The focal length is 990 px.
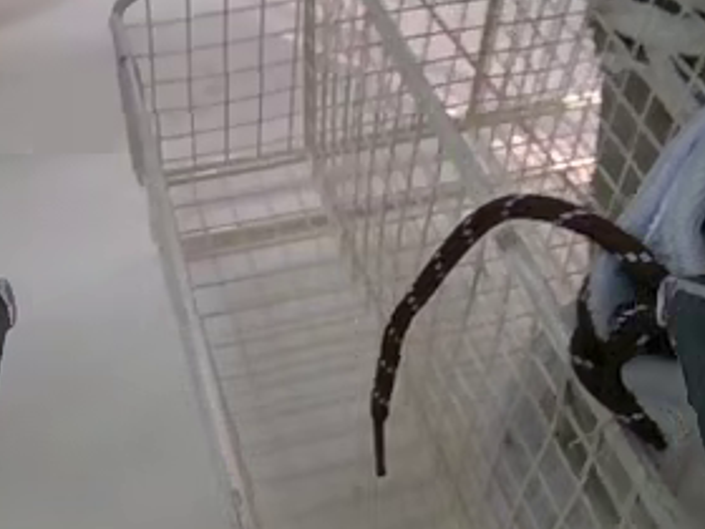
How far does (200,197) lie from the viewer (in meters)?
0.404

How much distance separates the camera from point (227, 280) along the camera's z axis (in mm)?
382

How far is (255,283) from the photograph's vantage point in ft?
1.249

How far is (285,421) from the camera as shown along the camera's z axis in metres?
0.344

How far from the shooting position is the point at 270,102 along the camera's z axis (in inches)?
17.62

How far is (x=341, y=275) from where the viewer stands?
15.21 inches

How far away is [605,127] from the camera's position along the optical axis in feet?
1.023
